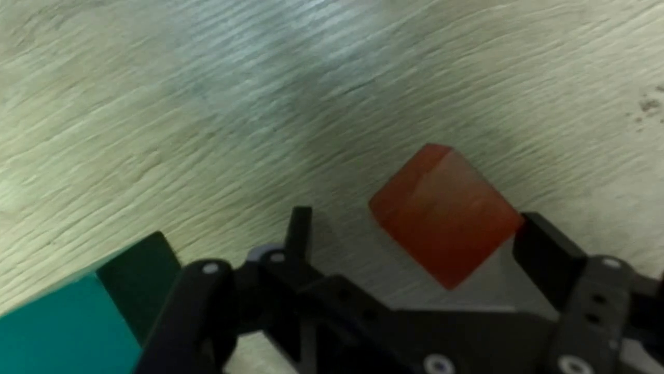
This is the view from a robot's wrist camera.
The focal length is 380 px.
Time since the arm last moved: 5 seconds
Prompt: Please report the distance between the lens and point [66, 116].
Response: About 167 mm

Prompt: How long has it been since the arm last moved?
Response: 5 seconds

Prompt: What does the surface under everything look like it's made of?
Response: Wood or wood-effect laminate

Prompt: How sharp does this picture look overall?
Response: Somewhat soft and blurry

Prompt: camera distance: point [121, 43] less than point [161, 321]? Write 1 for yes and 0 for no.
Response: 0

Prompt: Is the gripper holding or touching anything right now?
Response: A red-orange block sits between its open fingers and seems to be touching the right one.

